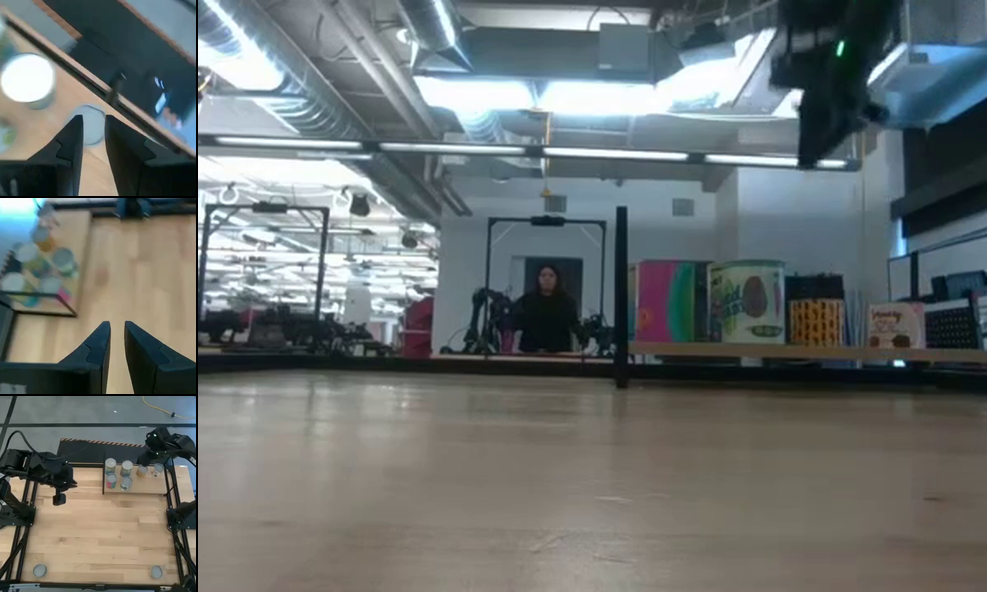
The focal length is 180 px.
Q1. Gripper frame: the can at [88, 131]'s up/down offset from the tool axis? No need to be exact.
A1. Approximately 4 inches down.

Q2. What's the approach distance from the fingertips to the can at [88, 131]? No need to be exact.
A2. Roughly 5 inches.

